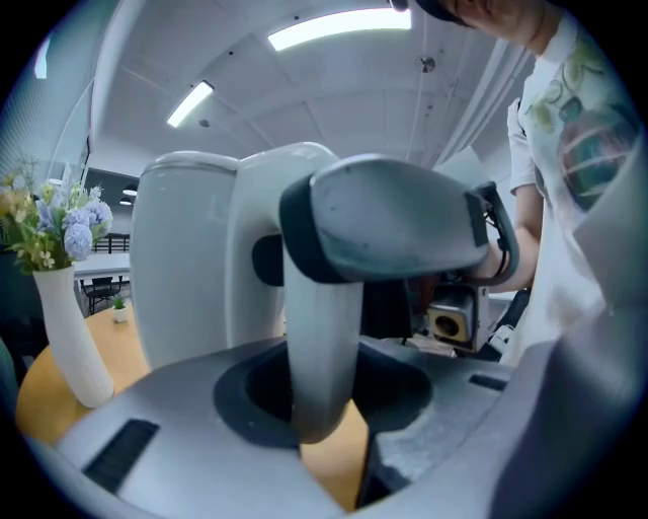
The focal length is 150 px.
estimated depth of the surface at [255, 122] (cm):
232.7
